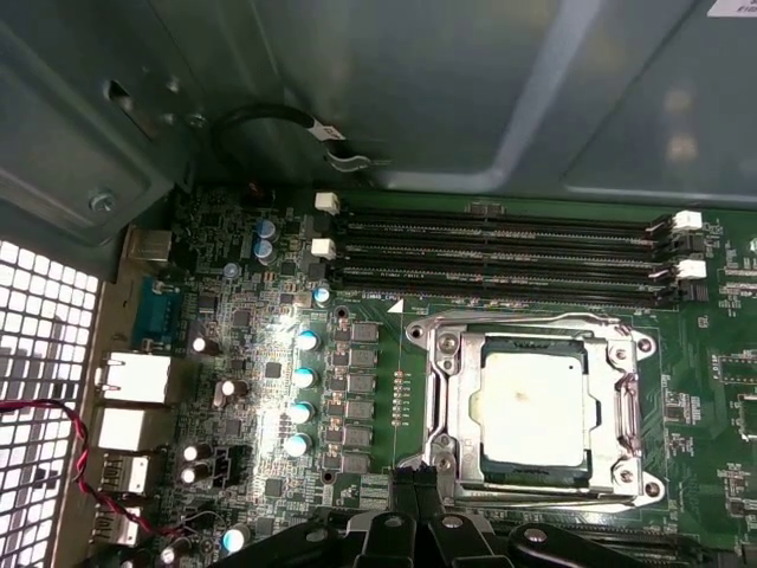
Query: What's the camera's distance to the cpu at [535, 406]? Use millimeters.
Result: Around 182 mm
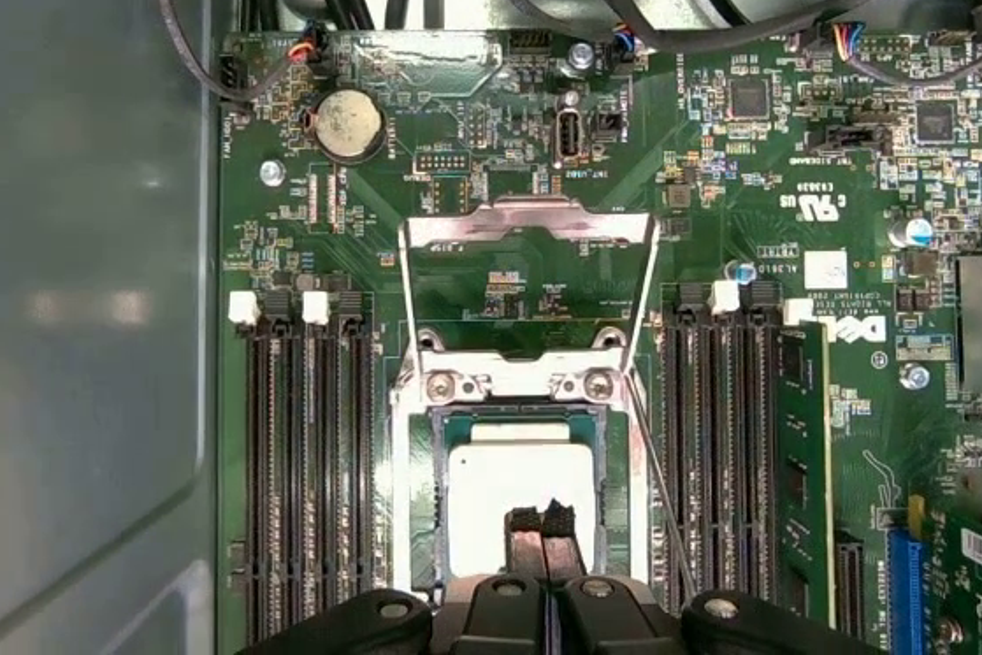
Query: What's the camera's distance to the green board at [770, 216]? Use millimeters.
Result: Around 212 mm
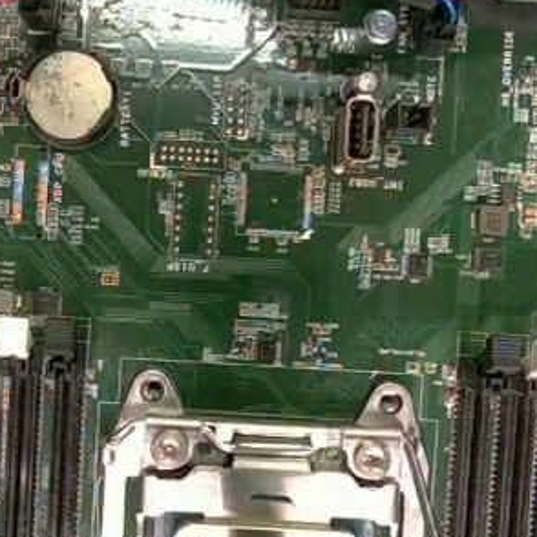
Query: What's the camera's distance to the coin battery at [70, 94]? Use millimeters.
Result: Around 162 mm
